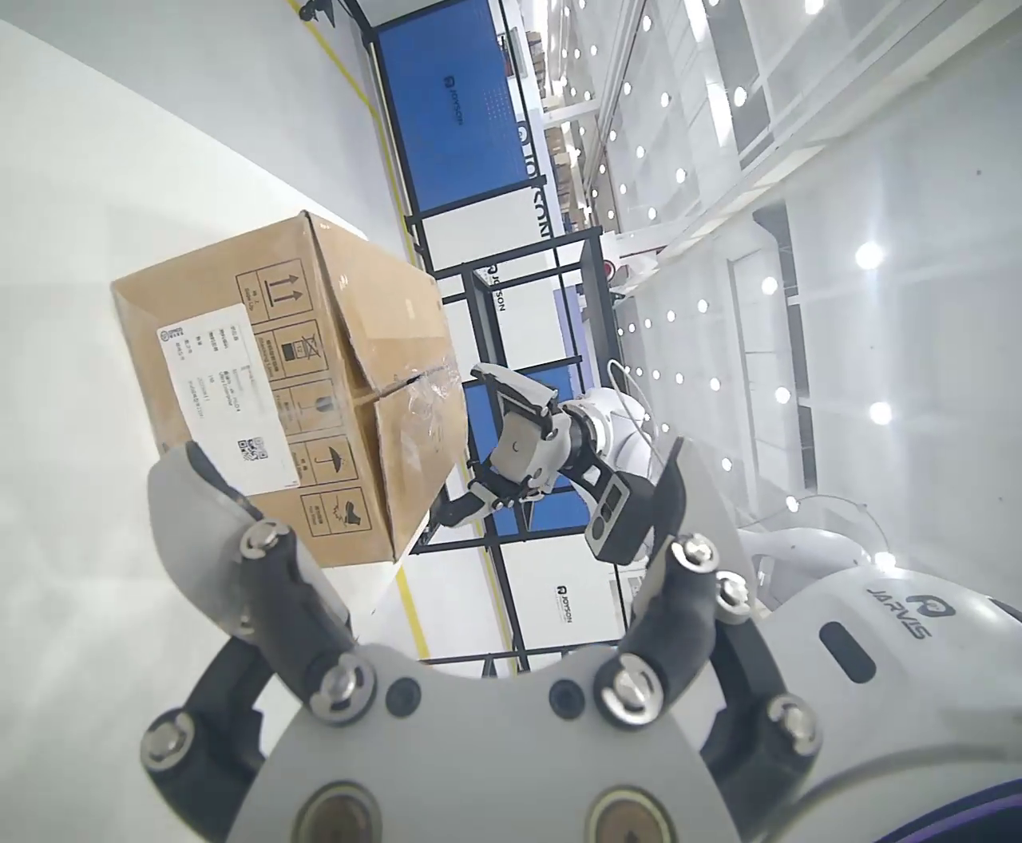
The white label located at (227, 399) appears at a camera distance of 25.3 centimetres.
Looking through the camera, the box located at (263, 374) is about 24.6 centimetres away.
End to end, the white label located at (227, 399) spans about 12.4 centimetres.
